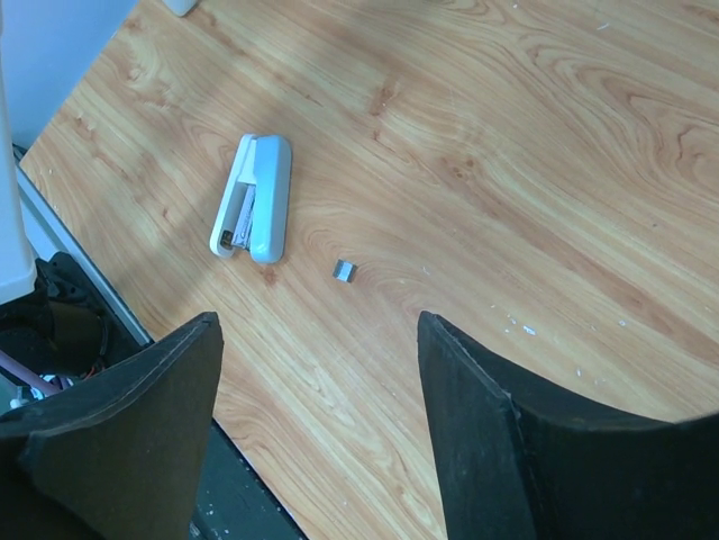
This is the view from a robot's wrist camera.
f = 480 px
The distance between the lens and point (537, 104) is 35.3 cm.
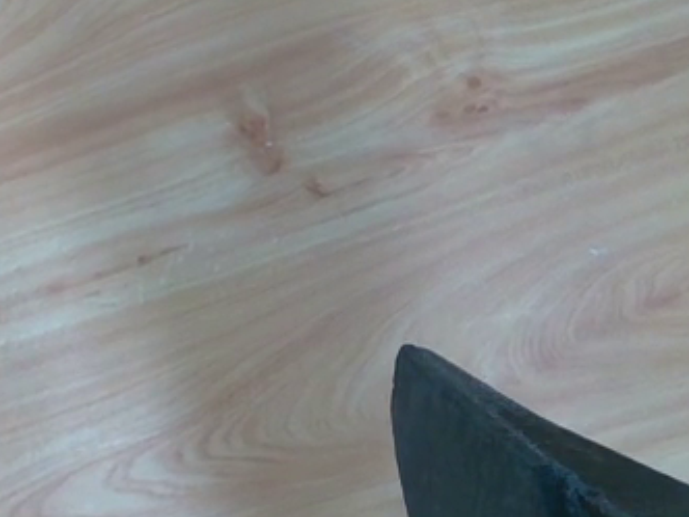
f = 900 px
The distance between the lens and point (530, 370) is 38.8 cm.
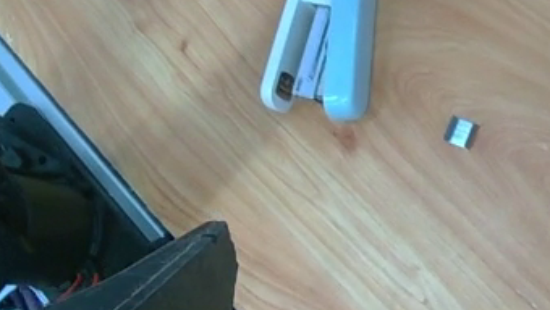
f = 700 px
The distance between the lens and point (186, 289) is 12.3 cm.
